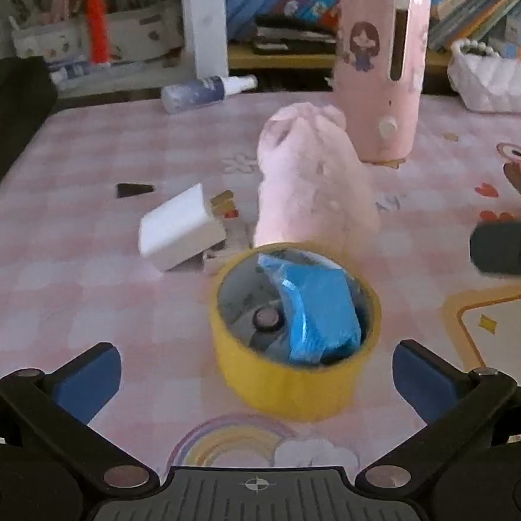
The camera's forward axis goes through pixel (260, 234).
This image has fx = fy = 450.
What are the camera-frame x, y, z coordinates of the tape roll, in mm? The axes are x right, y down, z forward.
(15, 42, 193)
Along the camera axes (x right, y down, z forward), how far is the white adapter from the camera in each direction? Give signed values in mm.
(-48, -4, 279)
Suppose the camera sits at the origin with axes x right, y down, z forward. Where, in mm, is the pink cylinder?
(106, -143, 355)
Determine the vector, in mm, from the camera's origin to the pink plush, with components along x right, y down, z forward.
(29, -30, 252)
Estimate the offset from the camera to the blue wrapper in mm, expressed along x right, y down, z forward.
(24, 31, 190)
